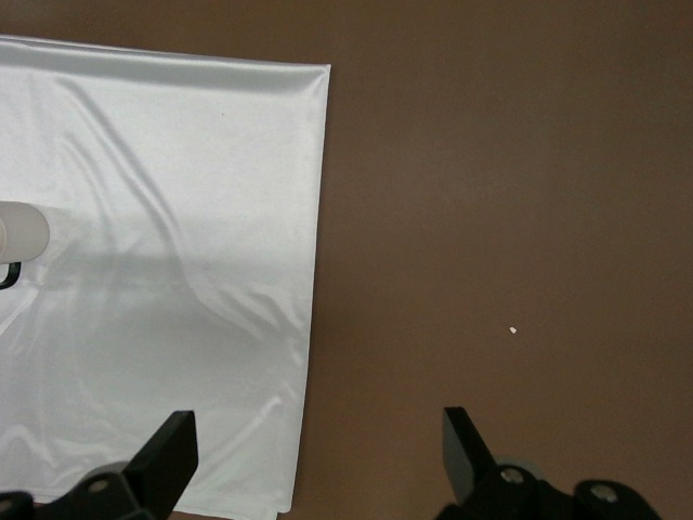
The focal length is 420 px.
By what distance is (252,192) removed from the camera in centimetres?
60.4

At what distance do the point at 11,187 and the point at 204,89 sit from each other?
321 millimetres

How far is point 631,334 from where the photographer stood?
614mm

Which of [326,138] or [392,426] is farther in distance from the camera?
[392,426]

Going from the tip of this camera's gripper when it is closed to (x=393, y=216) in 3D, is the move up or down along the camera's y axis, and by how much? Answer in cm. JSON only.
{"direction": "up", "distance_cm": 12.5}

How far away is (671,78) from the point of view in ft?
1.87

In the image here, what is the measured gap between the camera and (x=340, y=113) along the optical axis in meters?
0.59

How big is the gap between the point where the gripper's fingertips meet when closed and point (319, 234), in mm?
459

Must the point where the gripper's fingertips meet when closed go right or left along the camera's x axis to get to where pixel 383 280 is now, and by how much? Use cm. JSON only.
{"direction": "right", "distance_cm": 6.2}

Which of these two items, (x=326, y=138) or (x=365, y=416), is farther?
(x=365, y=416)

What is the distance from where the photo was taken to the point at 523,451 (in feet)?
2.10

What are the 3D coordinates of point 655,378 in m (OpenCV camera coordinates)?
(0.459, 0.175, 0.621)

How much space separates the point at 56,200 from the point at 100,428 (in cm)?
35.6

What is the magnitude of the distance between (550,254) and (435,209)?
0.18 m

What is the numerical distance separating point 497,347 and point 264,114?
47.9 centimetres

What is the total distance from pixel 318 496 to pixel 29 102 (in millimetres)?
729

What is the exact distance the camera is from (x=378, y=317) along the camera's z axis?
623 mm

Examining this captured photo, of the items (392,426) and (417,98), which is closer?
(417,98)

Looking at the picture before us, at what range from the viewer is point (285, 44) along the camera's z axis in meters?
0.58

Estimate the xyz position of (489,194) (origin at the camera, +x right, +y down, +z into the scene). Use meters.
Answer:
(0.201, -0.096, 0.596)

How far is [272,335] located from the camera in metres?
0.63

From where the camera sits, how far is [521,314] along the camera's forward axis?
0.61 m

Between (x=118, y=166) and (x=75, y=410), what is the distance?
38.6 centimetres

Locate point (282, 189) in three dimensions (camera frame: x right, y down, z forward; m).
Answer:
(-0.096, -0.104, 0.603)

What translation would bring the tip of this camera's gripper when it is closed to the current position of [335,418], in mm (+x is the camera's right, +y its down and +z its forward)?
(-11, 182, 480)
